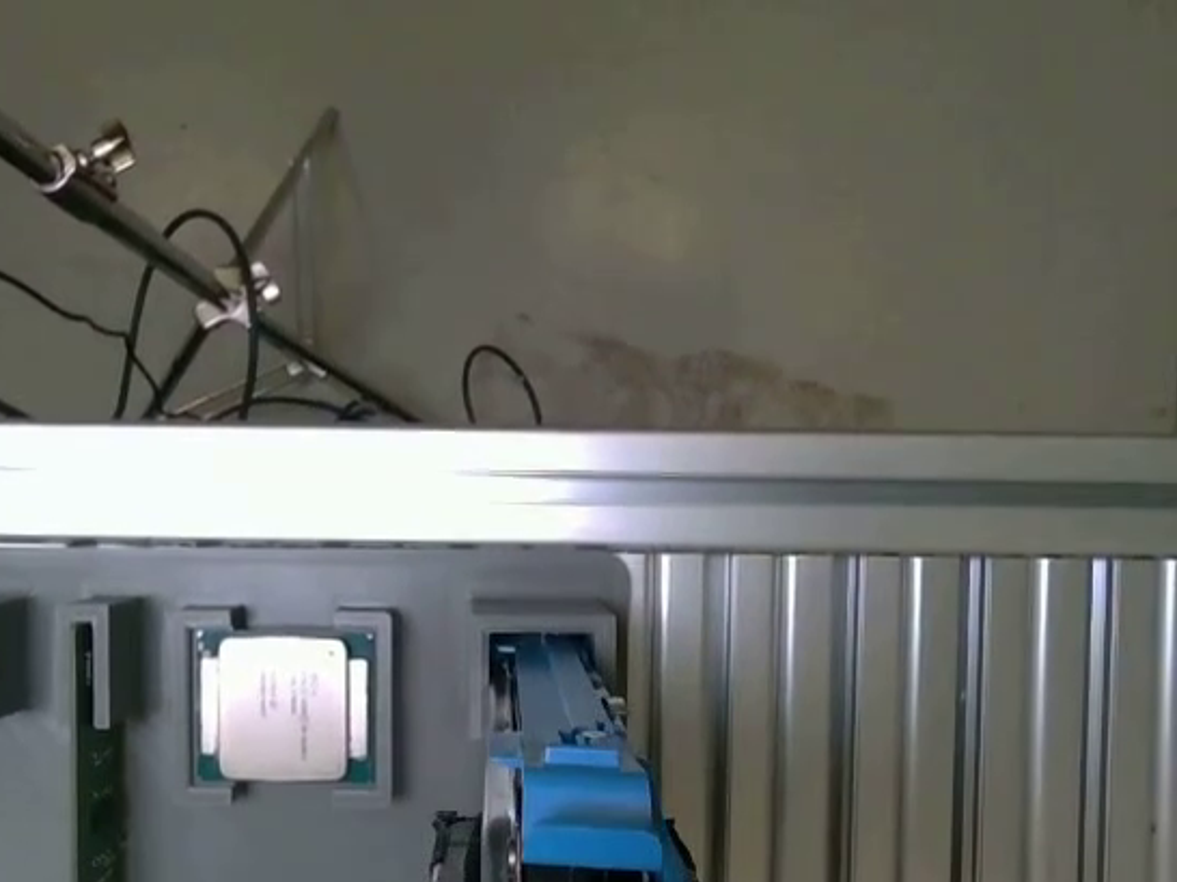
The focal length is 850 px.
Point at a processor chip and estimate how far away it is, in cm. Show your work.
Pixel: (285, 727)
Opposite edges: (288, 637), (288, 781)
Apparent size = 781 - 637 = 144 px
Actual size ≈ 4.3 cm
Distance = focal length × actual size / apparent size = 850 × 4.3 / 144 = 25.4 cm
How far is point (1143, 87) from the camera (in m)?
1.075
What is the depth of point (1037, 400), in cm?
108.8
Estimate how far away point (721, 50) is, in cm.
108.2
